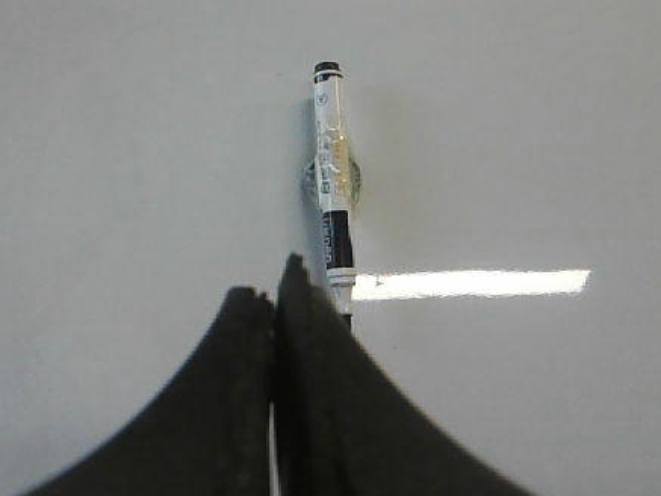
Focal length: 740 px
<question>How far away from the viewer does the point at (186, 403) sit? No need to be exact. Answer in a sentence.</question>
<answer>Along the camera's viewing axis, the point at (186, 403) is 86 millimeters out.</answer>
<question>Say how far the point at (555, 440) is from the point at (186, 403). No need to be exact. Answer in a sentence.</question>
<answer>The distance separating the point at (555, 440) and the point at (186, 403) is roughly 327 millimeters.</answer>
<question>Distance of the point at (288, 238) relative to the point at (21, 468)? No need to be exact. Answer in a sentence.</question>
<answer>A straight line from the point at (21, 468) to the point at (288, 238) would be 171 millimeters long.</answer>
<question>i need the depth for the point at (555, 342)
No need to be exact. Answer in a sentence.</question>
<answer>The distance between the lens and the point at (555, 342) is 386 millimeters.</answer>
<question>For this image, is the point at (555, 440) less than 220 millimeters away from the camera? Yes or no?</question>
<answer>no</answer>
